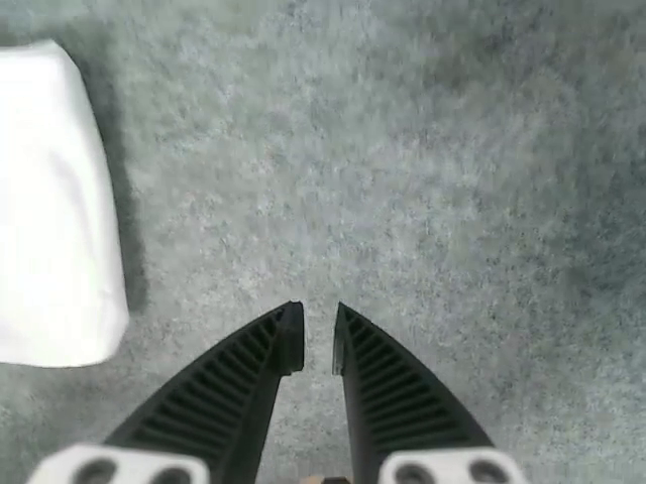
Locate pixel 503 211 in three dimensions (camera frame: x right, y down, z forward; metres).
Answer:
(0.084, -0.015, 0.224)

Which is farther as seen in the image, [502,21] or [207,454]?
[502,21]

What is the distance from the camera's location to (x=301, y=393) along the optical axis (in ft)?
0.862

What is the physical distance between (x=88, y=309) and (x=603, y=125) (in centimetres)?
26.3

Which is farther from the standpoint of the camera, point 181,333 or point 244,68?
point 181,333

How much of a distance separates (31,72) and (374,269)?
0.187 m

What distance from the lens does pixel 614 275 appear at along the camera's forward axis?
232 mm

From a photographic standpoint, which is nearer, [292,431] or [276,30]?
[276,30]

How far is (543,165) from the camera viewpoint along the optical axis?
21.6cm

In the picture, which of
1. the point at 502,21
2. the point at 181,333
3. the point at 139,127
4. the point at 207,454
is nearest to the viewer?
the point at 207,454

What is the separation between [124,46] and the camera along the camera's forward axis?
0.686 ft

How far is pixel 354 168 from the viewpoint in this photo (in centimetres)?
22.1

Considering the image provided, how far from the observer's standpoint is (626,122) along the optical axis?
20.8 cm

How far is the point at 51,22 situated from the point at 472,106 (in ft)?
0.644

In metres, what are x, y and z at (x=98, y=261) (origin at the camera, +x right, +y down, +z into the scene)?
(-0.117, 0.010, 0.227)

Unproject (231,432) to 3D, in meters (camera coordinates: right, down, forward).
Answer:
(-0.019, 0.035, 0.085)

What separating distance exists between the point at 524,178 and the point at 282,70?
12.5cm

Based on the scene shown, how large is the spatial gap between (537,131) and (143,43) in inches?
7.28

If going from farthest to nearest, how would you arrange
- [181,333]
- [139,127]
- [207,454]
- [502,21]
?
[181,333] → [139,127] → [502,21] → [207,454]

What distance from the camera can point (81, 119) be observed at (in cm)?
21.5

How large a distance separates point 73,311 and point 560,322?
0.252 m

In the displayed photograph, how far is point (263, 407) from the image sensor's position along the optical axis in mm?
103

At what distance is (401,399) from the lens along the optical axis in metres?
0.094
